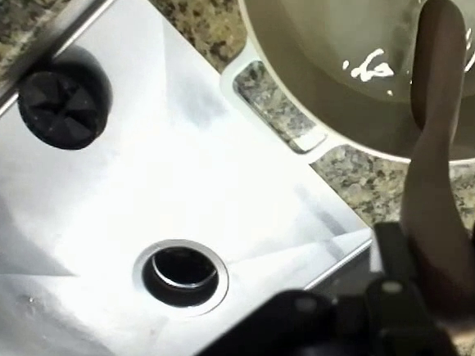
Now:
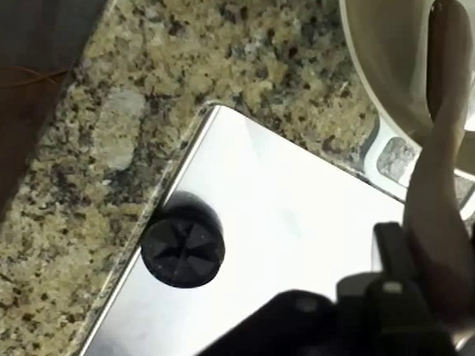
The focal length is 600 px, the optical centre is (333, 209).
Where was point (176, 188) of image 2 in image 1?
[73, 43]
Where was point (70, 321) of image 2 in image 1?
out of view
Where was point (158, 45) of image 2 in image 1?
out of view
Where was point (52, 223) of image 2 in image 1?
out of view
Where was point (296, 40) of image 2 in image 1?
out of view
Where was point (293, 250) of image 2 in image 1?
[179, 144]
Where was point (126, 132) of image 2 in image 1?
out of view
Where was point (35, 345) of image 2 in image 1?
out of view
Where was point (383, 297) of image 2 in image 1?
on the gripper
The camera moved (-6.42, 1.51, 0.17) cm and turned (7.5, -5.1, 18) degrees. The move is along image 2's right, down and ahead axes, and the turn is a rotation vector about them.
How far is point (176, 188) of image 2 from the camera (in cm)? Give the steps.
In image 1: (73, 43)
Lens distortion: small
Corrected for the turn = (73, 43) rotated by (-7.5, 5.1, -18) degrees = (113, 203)
Shift in x = 113 - 176 = -63 px
Pixels from centre = 113 - 333 = -220 px
Depth = (focal length × move right - pixels from centre × move ahead) / shift = (600 × (-6.42) - (-220) × 0.17) / (-63) = (-3852 - (-37.4)) / (-63) = -3814.6 / (-63) = 60.5 cm
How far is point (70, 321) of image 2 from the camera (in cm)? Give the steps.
In image 1: out of view, so can't triangulate
Depth by eye ≈ 47.9 cm
